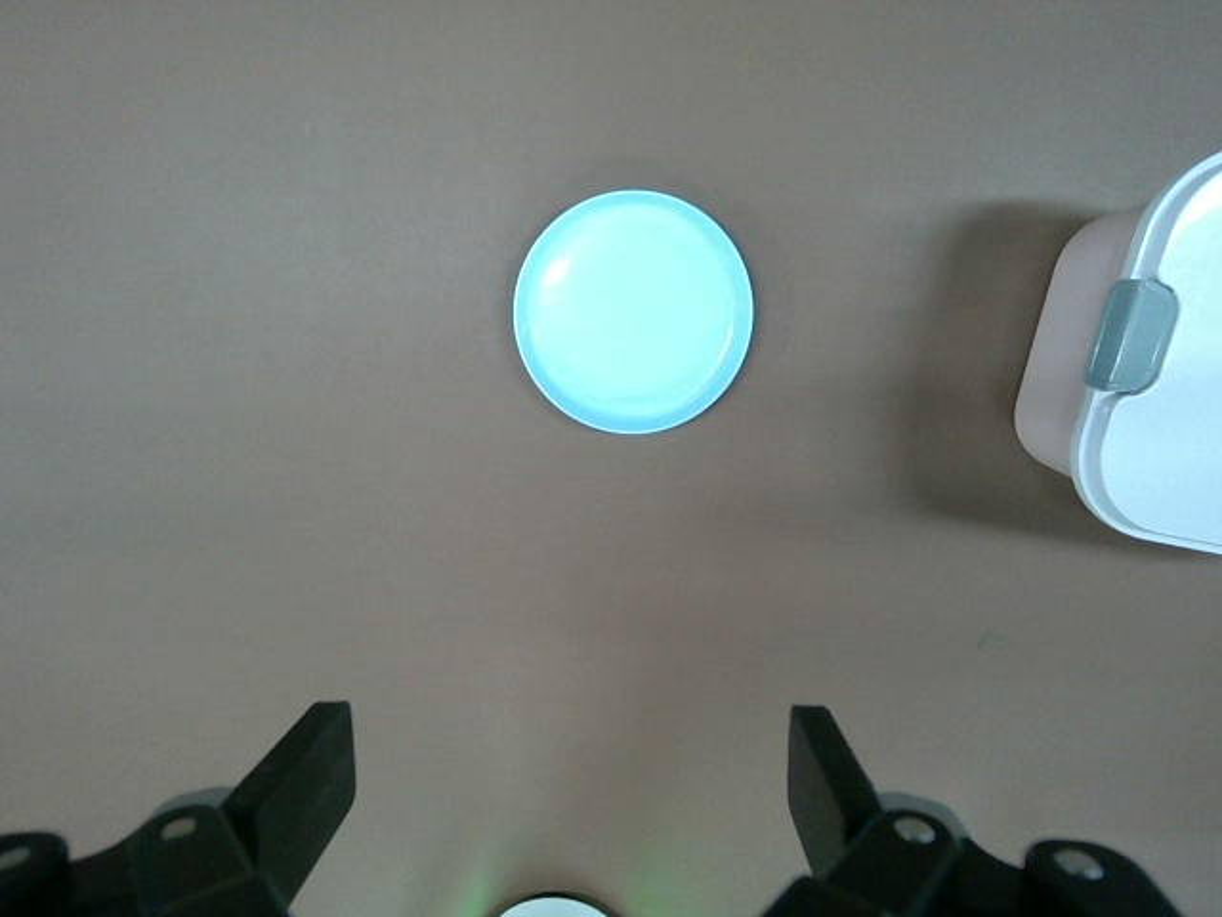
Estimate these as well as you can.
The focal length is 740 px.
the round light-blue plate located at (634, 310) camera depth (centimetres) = 58.3
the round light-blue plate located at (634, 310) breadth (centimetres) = 18.6
